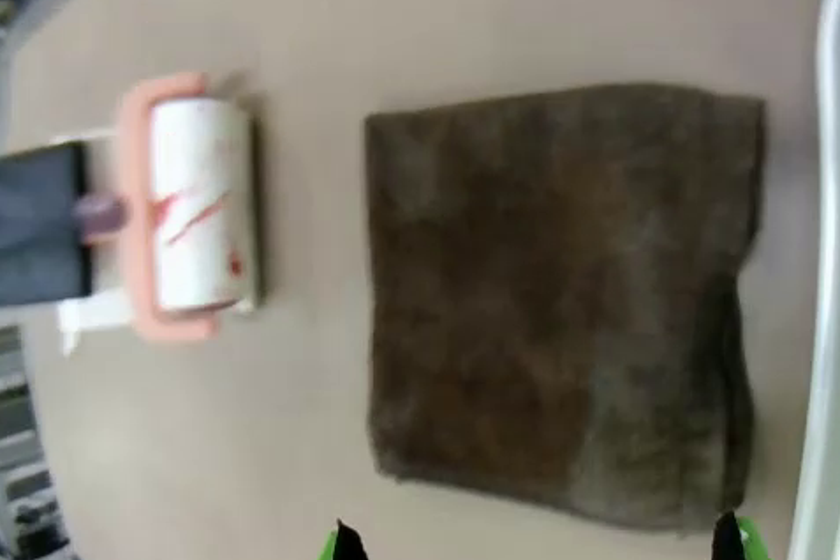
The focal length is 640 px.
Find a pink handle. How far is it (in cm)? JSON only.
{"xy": [155, 324], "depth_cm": 30.1}
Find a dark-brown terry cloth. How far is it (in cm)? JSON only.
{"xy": [562, 235], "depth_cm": 23.1}
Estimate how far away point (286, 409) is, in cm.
34.8
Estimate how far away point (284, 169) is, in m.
0.313
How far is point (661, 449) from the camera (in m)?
0.221
